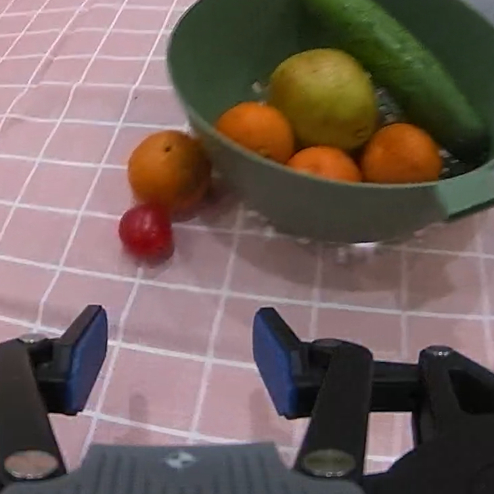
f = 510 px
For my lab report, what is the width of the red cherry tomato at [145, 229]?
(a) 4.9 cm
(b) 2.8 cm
b

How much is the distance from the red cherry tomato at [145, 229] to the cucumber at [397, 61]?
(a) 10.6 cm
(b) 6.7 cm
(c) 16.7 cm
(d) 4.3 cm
c

